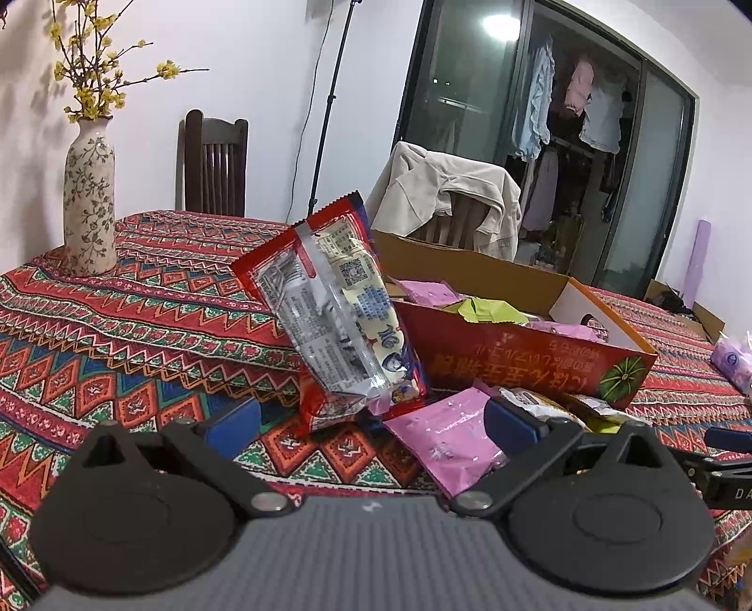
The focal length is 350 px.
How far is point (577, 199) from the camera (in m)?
3.495
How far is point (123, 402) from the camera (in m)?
0.190
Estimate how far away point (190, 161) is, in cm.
70.1
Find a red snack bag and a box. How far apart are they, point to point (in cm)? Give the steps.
Red snack bag: at (317, 277), depth ≈ 22.2 cm
Box: at (458, 351), depth ≈ 26.8 cm
Difference in the image plane ≈ 11.5 cm
Depth difference = 26.8 − 22.2 = 4.6 cm
Straight-line distance = √(difference in the image plane² + depth difference²) = √(11.5² + 4.6²) = 12.4 cm
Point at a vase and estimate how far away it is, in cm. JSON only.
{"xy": [90, 162], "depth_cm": 27.3}
